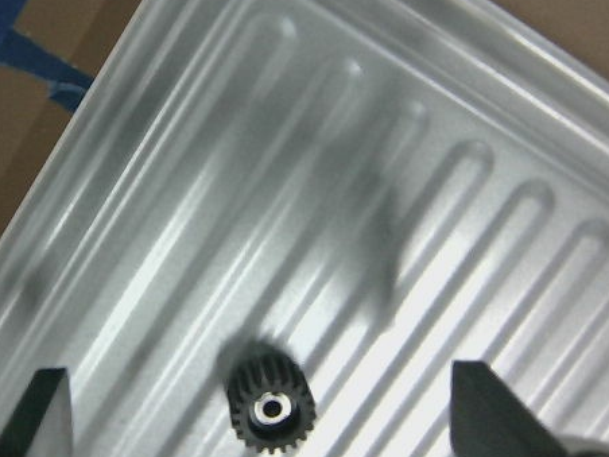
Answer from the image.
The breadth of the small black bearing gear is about 2 cm.
